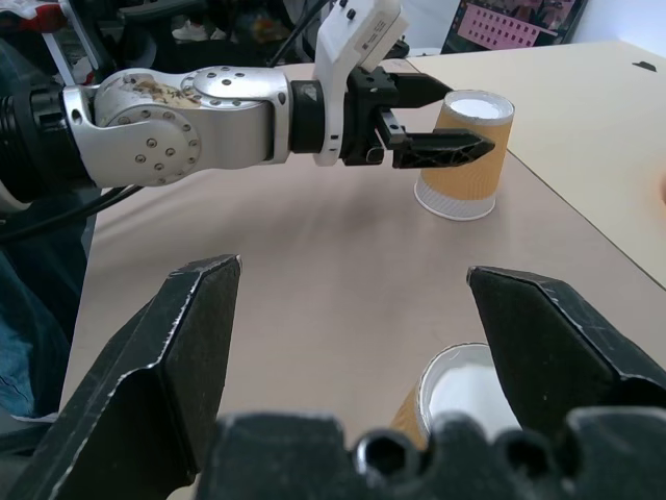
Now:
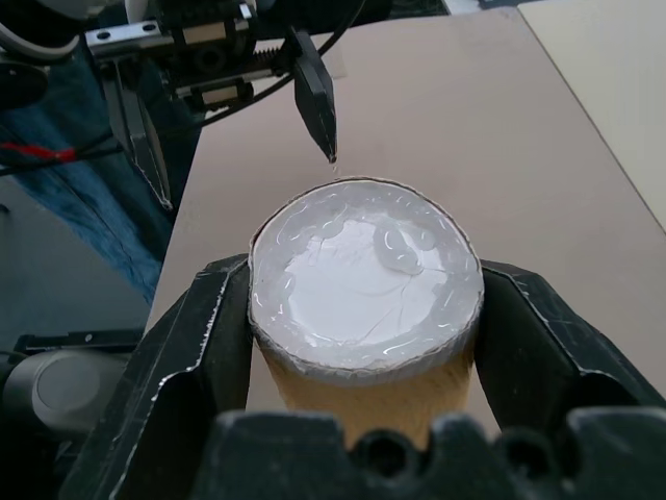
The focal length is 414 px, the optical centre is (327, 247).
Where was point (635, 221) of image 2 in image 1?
[563, 216]
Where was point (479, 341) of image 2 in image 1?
on the gripper
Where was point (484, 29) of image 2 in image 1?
hidden
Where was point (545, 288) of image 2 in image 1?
on the gripper
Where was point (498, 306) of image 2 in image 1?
on the gripper
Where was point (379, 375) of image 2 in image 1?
out of view
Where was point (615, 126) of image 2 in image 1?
[518, 148]
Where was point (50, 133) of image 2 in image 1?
out of view
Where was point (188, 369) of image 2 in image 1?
on the gripper
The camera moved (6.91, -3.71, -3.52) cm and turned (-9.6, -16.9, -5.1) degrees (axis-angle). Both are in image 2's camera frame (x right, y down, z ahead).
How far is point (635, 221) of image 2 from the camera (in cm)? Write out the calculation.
Same point in image 1: (563, 216)
Lens distortion: small
With the camera's turn undone = (563, 216) rotated by (9.6, 16.9, 5.1) degrees = (781, 160)
Parallax in x = 781 - 635 = 146 px
Pixels from centre = 781 - 327 = 454 px
Depth = (focal length × move right - pixels from centre × move ahead) / parallax = (414 × 6.91 - 454 × (-3.52)) / 146 = (2860.74 - (-1598.08)) / 146 = 4458.82 / 146 = 30.5 cm
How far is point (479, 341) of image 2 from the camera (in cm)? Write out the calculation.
Same point in image 1: it moves with the camera, so can't triangulate
Estimated depth ≈ 9.2 cm
